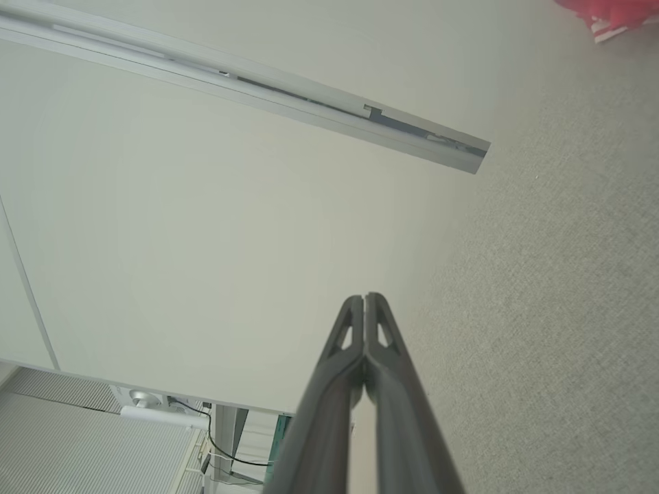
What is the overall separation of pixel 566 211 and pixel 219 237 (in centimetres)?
74.6

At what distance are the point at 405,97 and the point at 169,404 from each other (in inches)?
54.26

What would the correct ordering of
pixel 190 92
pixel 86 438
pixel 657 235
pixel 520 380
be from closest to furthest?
1. pixel 657 235
2. pixel 520 380
3. pixel 190 92
4. pixel 86 438

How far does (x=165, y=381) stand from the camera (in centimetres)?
111.9

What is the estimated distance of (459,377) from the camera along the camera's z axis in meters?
0.279

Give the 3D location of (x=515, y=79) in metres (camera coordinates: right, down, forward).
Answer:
(0.329, -0.298, 0.588)

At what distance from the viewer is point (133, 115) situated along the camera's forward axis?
69.2 centimetres

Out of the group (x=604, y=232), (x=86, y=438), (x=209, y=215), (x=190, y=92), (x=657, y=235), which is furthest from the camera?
(x=86, y=438)

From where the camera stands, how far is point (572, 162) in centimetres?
21.9

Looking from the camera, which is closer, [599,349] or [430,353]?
[599,349]

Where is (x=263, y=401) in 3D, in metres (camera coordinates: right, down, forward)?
(-0.228, 0.536, 1.149)

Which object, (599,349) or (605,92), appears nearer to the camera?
(599,349)

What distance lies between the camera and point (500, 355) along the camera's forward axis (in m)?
0.233

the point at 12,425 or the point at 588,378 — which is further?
the point at 12,425

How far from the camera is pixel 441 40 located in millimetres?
580

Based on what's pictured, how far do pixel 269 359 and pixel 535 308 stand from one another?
3.092ft

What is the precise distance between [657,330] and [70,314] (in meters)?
1.214

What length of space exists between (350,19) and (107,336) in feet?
3.338

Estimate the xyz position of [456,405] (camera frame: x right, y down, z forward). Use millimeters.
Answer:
(109, 137, 271)

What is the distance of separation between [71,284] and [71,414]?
1898 millimetres

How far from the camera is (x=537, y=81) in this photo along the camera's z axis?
305 millimetres

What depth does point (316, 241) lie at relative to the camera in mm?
812

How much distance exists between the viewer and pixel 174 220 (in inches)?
31.91
